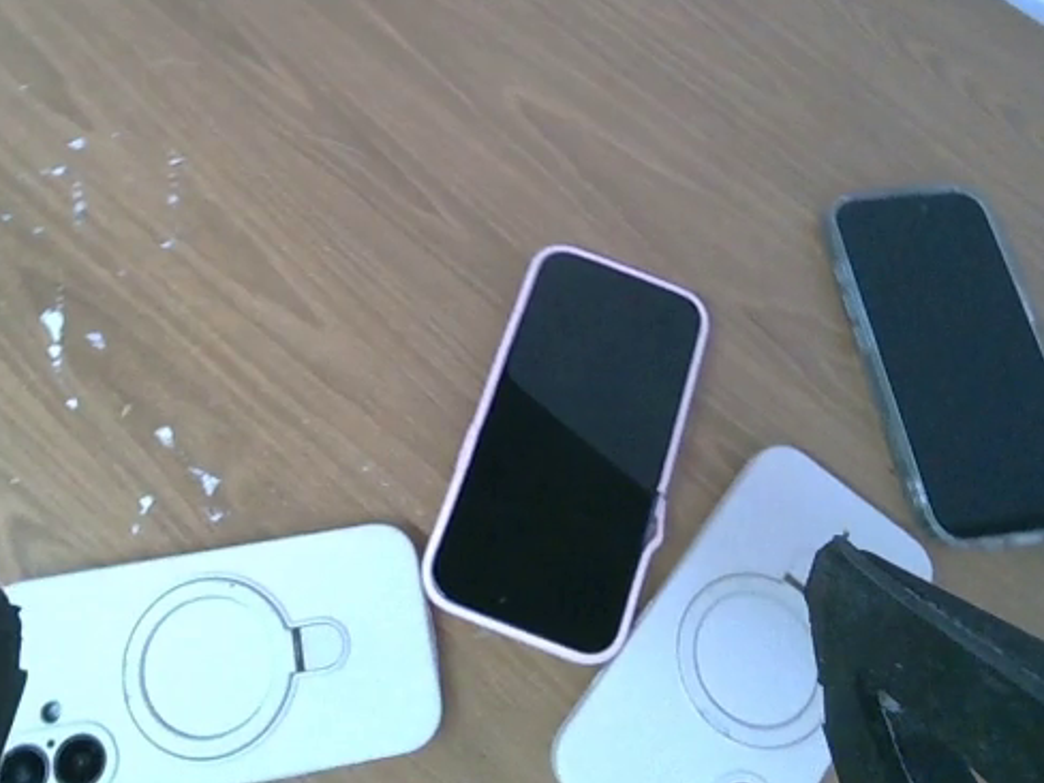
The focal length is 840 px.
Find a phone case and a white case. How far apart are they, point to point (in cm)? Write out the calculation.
Phone case: at (437, 595), depth ≈ 29.0 cm
White case: at (709, 707), depth ≈ 28.2 cm
Gap in the image plane ≈ 9.9 cm
Depth gap = 29.0 - 28.2 = 0.8 cm
Distance = √(gap in the image plane² + depth gap²) = √(9.9² + 0.8²) = 9.9 cm
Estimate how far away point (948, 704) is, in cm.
7.1
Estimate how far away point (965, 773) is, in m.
0.078
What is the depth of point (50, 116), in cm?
36.8
